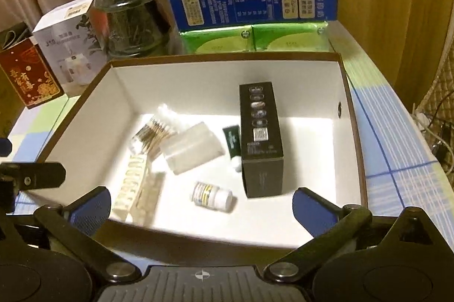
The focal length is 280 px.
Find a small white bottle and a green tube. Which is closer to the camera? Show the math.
Small white bottle: pixel (213, 195), depth ~ 31.7 cm
Green tube: pixel (231, 139), depth ~ 39.4 cm
Depths: 31.7 < 39.4
Closer to the camera: small white bottle
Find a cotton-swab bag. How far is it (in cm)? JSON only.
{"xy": [152, 131], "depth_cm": 40.7}
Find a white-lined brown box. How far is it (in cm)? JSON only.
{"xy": [83, 126], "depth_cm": 36.4}
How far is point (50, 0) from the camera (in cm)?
130.5
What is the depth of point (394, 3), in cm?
57.1
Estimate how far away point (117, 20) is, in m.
0.452
